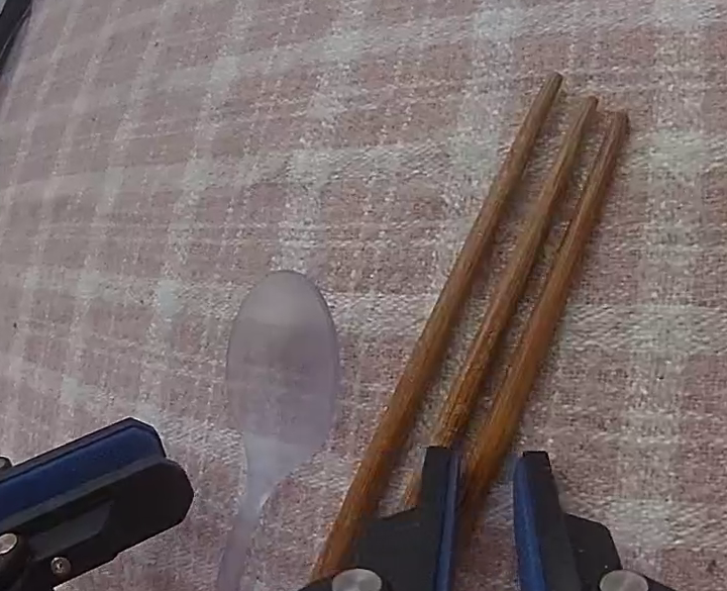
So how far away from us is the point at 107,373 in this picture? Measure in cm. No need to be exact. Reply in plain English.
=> In this image, the depth of the point at 107,373 is roughly 20 centimeters.
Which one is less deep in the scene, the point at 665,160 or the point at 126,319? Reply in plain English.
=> In this photo, of the point at 665,160 and the point at 126,319, the one closer to the camera is the point at 665,160.
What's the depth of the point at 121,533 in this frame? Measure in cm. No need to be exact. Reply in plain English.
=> Judging by eye, the point at 121,533 is 13 centimeters from the camera.
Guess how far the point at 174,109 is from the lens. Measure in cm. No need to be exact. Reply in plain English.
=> The distance between the lens and the point at 174,109 is 21 centimeters.
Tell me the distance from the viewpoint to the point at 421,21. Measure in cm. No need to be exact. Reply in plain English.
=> The distance from the camera to the point at 421,21 is 16 centimeters.
